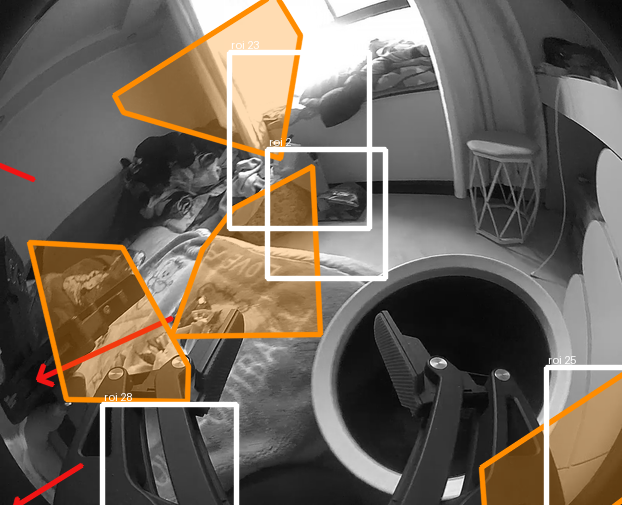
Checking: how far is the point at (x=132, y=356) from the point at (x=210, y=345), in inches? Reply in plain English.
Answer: The real-world distance between the point at (x=132, y=356) and the point at (x=210, y=345) is approximately 17.1 in.
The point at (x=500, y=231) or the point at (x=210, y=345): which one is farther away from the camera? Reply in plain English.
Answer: Of the point at (x=500, y=231) and the point at (x=210, y=345), the more remote from the camera is the point at (x=500, y=231).
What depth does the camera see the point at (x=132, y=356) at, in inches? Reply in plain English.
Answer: The scene depth at the point at (x=132, y=356) is 13.6 in.
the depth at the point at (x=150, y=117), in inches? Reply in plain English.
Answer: The distance from the camera to the point at (x=150, y=117) is 70.9 in.
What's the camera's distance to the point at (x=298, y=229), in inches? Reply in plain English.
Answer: The distance between the lens and the point at (x=298, y=229) is 63.7 in.
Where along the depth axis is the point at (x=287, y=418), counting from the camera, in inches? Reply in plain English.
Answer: Measured from the camera, the point at (x=287, y=418) is 8.7 in away.
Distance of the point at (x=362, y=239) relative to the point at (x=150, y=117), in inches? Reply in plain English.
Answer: The real-world distance between the point at (x=150, y=117) and the point at (x=362, y=239) is approximately 97.4 in.
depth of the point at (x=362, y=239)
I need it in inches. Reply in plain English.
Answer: Looking through the camera, the point at (x=362, y=239) is about 50.2 in away.
